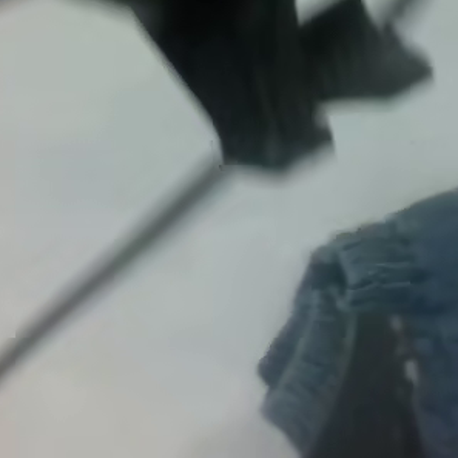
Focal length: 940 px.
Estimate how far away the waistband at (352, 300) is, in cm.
55.2
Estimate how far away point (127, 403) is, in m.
0.585
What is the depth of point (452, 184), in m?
0.590
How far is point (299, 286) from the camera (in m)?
0.580
